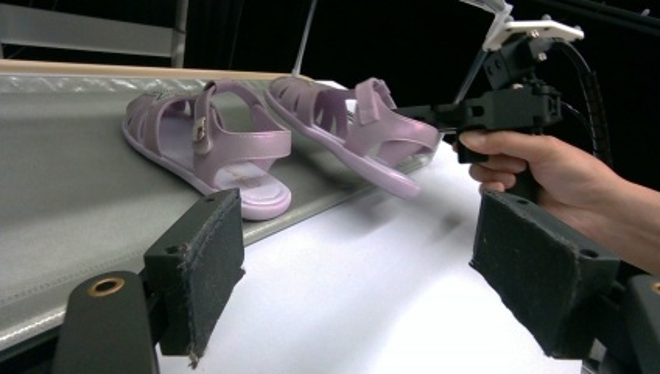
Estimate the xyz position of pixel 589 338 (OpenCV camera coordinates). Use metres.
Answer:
(0.053, 0.031, 0.069)

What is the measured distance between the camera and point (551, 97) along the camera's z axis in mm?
261

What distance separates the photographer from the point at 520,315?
0.08 m

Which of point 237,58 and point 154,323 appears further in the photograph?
point 237,58

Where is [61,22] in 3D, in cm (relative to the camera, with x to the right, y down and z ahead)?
(-110.1, -67.5, 137.6)

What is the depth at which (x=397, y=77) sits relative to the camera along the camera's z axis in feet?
4.20

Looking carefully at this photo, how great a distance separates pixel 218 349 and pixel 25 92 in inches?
11.35

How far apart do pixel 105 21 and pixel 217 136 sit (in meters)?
1.70

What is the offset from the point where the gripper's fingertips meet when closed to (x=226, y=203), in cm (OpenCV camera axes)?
(-3.8, -0.3, -2.2)

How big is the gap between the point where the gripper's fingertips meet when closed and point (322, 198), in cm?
17.9

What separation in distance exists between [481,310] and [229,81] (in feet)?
0.81

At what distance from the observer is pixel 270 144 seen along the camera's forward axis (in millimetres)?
217

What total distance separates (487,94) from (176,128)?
0.862 feet

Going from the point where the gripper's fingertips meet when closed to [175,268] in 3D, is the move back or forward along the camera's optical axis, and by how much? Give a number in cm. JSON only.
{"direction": "back", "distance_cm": 4.7}

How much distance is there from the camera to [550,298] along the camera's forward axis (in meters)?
0.07

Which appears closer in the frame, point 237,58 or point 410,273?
point 410,273

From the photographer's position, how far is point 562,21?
1.00 meters

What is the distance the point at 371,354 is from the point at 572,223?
8.17 inches

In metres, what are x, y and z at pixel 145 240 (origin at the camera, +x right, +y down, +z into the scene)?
(-0.108, 0.031, 0.198)

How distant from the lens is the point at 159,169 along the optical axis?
0.847 ft

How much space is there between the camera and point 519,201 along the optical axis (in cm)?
9.1

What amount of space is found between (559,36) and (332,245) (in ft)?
0.82

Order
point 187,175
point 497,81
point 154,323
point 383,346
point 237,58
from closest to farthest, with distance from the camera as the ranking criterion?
point 154,323
point 383,346
point 187,175
point 497,81
point 237,58

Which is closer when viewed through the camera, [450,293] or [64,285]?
[64,285]

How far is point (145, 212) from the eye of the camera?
0.710ft

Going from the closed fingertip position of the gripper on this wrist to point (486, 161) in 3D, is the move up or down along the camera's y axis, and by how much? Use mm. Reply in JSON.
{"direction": "up", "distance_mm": 29}

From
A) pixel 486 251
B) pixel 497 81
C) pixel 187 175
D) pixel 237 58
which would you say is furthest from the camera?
pixel 237 58
